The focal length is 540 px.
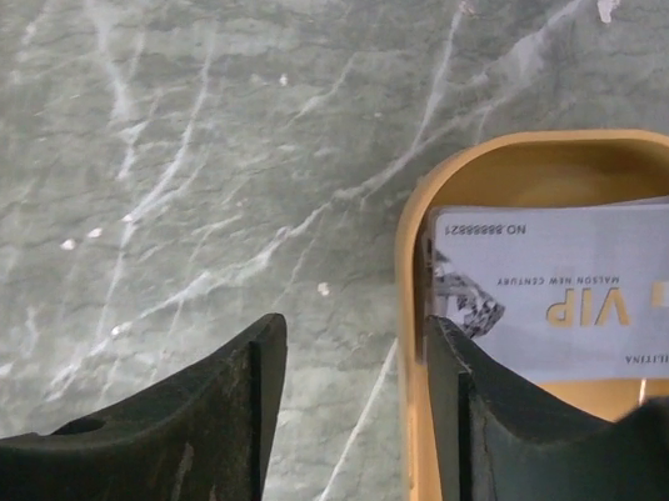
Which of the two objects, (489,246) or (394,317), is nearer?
(489,246)

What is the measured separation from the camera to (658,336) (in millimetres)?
164

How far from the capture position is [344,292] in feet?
0.664

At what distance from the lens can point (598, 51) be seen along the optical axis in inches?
7.31

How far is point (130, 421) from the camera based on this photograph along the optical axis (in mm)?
80

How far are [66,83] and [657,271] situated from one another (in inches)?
8.08

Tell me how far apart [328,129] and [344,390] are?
98 millimetres

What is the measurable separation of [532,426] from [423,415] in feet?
0.456

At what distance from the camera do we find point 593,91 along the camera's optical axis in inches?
7.39

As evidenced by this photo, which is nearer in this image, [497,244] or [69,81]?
[497,244]

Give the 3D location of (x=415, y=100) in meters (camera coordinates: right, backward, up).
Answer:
(0.029, -0.191, 0.053)

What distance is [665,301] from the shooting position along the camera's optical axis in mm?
162

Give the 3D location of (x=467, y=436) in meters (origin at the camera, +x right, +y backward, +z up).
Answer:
(0.019, -0.076, -0.027)

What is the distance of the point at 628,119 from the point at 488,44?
5.8 cm

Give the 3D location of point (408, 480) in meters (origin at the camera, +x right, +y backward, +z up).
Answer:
(0.029, -0.210, -0.091)

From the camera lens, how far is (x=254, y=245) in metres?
0.201

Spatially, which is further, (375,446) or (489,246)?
(375,446)

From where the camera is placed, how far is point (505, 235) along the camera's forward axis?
163mm

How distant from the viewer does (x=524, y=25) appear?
0.608ft

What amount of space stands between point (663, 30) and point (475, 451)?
183mm

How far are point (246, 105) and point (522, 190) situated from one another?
3.99 inches
